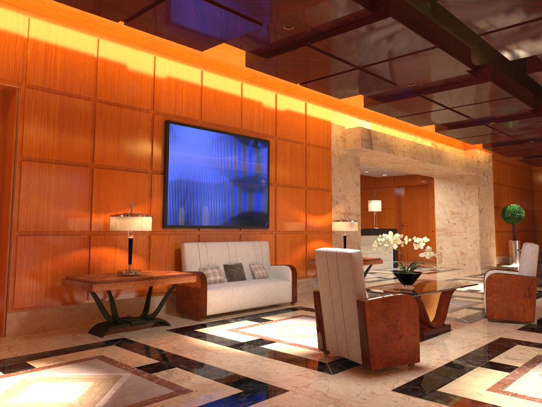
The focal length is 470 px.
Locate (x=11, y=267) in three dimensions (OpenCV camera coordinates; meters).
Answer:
(-2.71, 0.86, 4.90)

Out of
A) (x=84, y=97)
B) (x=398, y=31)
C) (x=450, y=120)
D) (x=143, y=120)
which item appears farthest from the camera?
(x=450, y=120)

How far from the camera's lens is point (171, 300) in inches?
249

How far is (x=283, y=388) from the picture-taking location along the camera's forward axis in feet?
11.0

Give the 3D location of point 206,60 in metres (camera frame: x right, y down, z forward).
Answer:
(-0.97, -1.85, 6.99)

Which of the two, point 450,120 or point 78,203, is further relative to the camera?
point 450,120

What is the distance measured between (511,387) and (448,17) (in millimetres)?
5184

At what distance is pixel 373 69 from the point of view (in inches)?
250

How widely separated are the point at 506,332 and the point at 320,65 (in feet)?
12.8

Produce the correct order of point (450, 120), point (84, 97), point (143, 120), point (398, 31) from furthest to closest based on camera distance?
point (450, 120), point (143, 120), point (84, 97), point (398, 31)

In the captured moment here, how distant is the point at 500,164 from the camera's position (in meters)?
16.3

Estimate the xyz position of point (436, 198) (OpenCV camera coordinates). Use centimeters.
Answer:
(513, 42, 1450)

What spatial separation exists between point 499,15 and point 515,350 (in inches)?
129

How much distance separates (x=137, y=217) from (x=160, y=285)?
1.45 metres

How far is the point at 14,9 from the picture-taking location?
509 centimetres

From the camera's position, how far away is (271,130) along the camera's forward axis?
790 cm

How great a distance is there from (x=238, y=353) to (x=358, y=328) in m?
1.18

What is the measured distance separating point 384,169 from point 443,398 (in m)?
11.6

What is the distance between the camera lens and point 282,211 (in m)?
7.98

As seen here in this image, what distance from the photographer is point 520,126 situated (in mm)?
9859

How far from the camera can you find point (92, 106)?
566cm

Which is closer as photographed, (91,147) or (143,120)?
(91,147)
